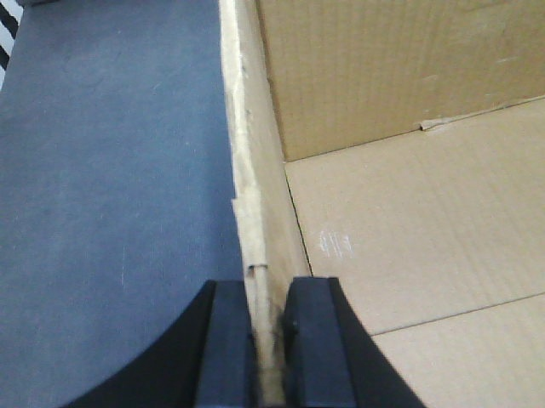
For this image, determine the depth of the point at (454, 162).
32.5 cm

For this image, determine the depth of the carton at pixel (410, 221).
30.5 cm

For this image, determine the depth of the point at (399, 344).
26.6 cm

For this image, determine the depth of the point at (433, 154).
33.1 cm

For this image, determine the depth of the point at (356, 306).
28.2 cm

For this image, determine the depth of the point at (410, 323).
27.0 cm

